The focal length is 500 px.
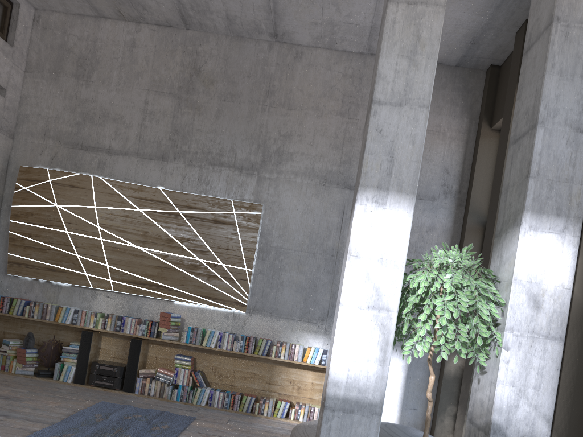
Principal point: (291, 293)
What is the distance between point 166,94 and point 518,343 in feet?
19.1

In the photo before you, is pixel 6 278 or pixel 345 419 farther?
pixel 6 278

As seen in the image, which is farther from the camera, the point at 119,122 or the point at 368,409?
the point at 119,122

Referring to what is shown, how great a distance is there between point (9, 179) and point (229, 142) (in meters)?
3.18

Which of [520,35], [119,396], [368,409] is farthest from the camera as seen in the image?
[119,396]

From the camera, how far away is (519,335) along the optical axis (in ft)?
11.2

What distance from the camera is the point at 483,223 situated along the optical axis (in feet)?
21.8

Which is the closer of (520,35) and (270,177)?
(520,35)

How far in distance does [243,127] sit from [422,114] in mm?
3976

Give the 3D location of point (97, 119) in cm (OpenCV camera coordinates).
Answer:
(-275, -246, 706)

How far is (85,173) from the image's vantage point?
705cm

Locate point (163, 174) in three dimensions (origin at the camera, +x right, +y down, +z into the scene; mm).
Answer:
(-1793, -1666, 7003)

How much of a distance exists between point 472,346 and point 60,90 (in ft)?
21.6

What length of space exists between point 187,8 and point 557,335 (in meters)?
5.96

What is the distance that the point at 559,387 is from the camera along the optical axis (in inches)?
134

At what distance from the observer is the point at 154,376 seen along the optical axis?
6666mm

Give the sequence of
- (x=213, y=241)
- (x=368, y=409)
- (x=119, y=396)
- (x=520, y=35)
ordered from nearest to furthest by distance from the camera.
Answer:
1. (x=368, y=409)
2. (x=520, y=35)
3. (x=119, y=396)
4. (x=213, y=241)

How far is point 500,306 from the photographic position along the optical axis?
3533 millimetres

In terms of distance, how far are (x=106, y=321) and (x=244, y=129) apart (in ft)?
10.7

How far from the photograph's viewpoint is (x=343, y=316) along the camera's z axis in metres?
3.48

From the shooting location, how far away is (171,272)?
22.6 feet

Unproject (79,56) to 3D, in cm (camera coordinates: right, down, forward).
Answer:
(-301, -337, 709)

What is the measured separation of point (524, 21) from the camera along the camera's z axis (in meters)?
5.66
